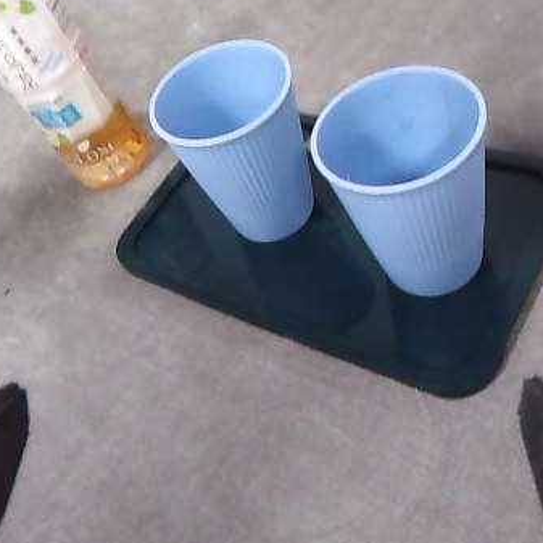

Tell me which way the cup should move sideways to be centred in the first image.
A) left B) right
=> A)
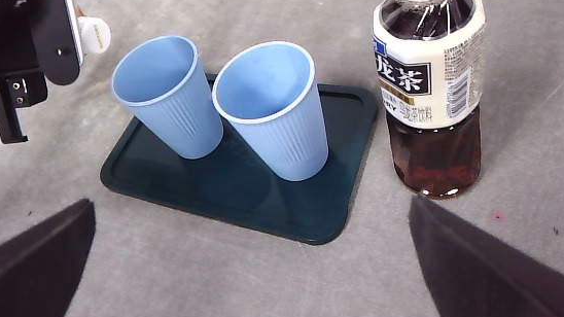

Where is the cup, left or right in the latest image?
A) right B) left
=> B)
